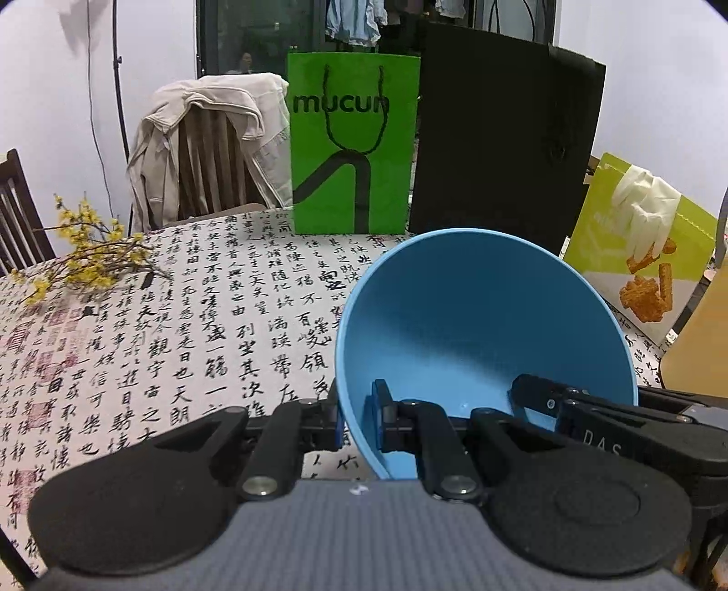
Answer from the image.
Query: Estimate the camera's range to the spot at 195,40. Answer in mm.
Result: 1181 mm
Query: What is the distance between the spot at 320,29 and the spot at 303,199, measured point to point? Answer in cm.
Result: 163.2 cm
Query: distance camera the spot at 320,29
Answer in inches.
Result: 55.3 in
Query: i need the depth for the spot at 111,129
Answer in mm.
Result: 1123 mm
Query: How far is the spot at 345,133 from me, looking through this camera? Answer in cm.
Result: 41.9 cm
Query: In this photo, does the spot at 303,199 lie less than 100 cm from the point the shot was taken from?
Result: Yes
